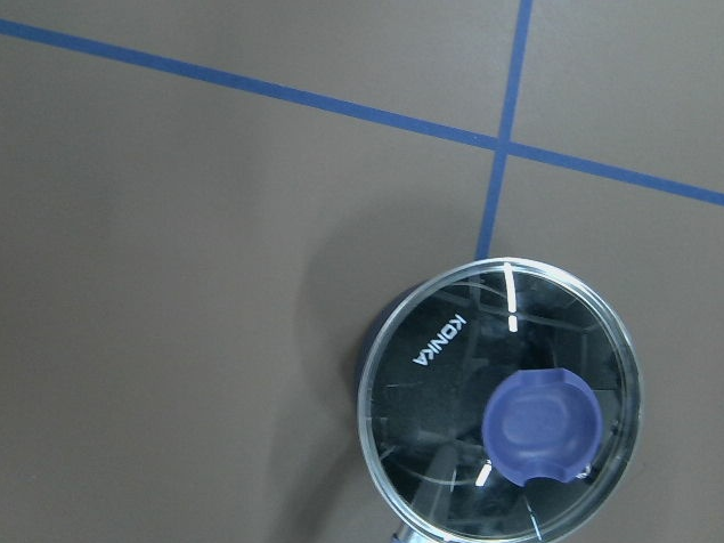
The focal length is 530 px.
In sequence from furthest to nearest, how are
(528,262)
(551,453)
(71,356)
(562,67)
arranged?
(562,67)
(71,356)
(528,262)
(551,453)

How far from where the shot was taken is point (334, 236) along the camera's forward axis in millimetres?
385

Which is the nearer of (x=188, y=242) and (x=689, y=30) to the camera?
(x=188, y=242)

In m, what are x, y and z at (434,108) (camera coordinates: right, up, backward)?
(0.055, 0.122, -0.397)

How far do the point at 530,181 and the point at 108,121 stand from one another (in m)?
0.308

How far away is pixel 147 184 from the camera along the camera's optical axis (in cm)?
36.8

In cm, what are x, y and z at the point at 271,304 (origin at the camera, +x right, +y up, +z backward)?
(-6.4, -2.3, -37.8)

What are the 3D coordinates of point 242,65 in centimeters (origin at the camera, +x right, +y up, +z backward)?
(-8.5, 14.7, -37.8)

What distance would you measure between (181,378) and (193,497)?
8.4 centimetres

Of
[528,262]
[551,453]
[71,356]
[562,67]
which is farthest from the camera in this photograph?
[562,67]

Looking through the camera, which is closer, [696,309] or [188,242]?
[188,242]

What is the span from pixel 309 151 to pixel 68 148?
16.3 centimetres

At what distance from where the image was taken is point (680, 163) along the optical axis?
1.390ft

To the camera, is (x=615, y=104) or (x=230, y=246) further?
(x=615, y=104)

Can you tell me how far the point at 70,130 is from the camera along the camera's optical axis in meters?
0.361

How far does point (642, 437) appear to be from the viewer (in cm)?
41.5

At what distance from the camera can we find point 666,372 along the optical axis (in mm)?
419

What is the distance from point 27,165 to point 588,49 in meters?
0.420

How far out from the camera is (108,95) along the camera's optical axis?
0.365 metres

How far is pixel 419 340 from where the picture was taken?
11.65 inches

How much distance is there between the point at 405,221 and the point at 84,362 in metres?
0.244

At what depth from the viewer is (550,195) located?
0.408 m
